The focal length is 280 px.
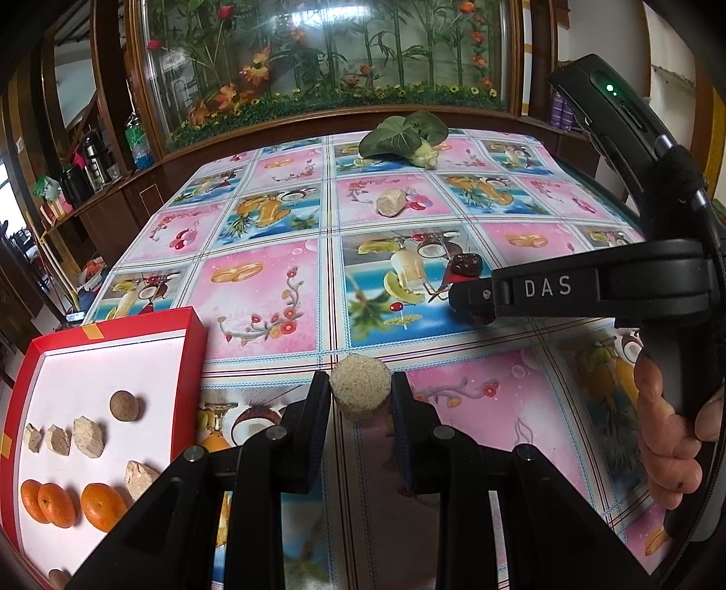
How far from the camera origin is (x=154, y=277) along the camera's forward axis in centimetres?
25.1

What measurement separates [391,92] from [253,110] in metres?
0.632

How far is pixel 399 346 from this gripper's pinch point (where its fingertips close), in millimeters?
54

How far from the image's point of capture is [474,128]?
106.7 cm

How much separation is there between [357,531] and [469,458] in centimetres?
8.3

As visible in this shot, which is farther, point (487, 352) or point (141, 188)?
point (141, 188)

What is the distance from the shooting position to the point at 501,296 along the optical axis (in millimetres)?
96

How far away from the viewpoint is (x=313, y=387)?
0.107 meters

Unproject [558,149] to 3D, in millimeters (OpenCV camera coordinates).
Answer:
(1019, -813, 998)

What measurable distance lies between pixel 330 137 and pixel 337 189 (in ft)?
0.760

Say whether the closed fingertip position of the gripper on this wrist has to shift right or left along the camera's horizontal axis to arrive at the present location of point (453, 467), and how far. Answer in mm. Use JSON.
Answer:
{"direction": "right", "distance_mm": 25}

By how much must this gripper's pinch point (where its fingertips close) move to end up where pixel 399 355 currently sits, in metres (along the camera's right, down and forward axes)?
(0.025, -0.004, 0.043)

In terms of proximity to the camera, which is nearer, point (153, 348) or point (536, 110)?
point (153, 348)

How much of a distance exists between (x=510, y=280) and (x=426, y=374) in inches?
3.48

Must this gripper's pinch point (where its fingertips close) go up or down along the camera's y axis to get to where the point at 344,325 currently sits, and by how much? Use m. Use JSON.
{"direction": "up", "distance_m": 0.022}

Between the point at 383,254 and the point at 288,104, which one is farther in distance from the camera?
the point at 288,104

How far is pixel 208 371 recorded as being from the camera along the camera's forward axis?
0.173m

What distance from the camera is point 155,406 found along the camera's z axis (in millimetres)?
146

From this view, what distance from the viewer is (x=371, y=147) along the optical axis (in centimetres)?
39.6

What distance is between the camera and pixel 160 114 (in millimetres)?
848

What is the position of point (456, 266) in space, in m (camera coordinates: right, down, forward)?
(0.077, -0.033, 0.214)

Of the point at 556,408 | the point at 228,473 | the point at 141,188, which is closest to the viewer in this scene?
the point at 228,473

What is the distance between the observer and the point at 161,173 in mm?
1007

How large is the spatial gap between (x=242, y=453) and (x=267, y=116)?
53.30 inches

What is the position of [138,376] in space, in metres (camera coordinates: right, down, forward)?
(-0.171, 0.054, 0.160)

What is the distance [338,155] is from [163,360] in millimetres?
420

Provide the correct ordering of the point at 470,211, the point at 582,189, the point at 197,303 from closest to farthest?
the point at 197,303 < the point at 470,211 < the point at 582,189
